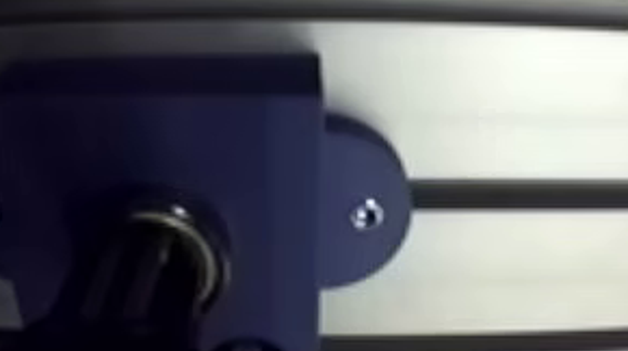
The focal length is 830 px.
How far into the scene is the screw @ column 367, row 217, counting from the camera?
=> 0.203m
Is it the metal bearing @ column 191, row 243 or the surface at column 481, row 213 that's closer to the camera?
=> The metal bearing @ column 191, row 243
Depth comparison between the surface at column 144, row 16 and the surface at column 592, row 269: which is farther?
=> The surface at column 592, row 269
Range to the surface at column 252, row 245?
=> 0.186m
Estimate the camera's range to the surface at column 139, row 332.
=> 0.128m
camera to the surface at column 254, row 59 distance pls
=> 0.185m
